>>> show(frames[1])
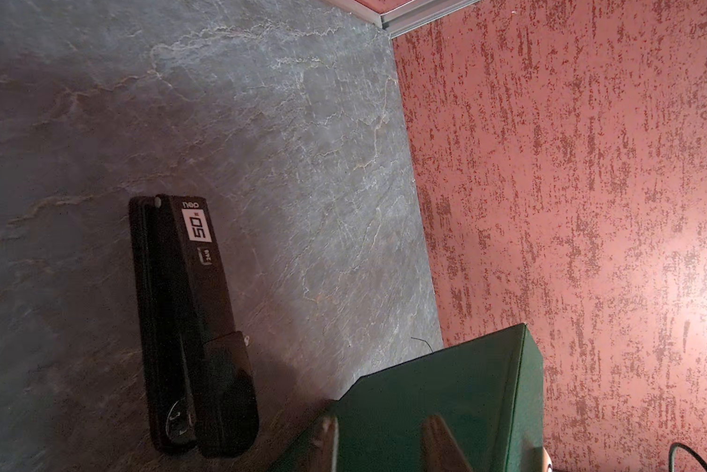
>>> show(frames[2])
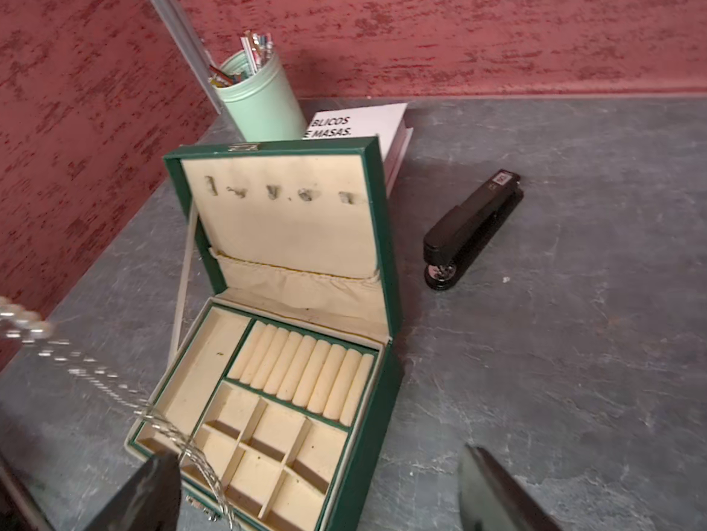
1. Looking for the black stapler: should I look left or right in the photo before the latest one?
left
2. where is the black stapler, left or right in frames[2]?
right
